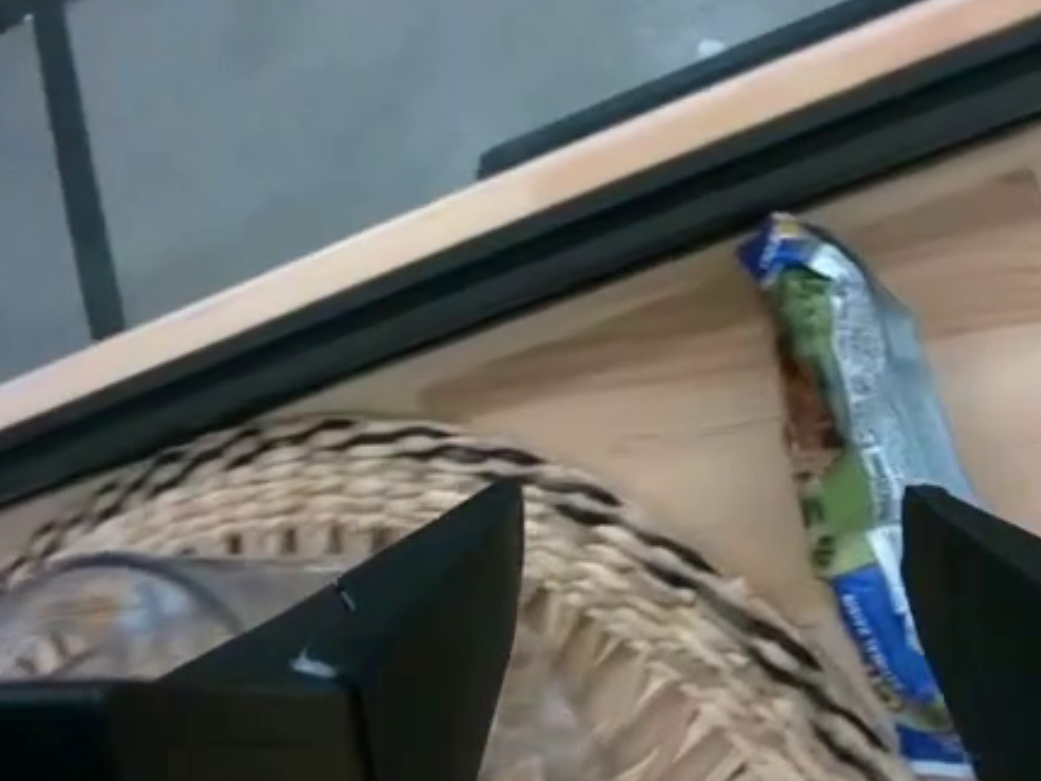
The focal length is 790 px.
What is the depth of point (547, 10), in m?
1.148
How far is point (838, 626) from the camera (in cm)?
19.2
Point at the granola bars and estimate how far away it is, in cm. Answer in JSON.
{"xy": [852, 462], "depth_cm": 17.4}
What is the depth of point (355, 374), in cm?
23.0
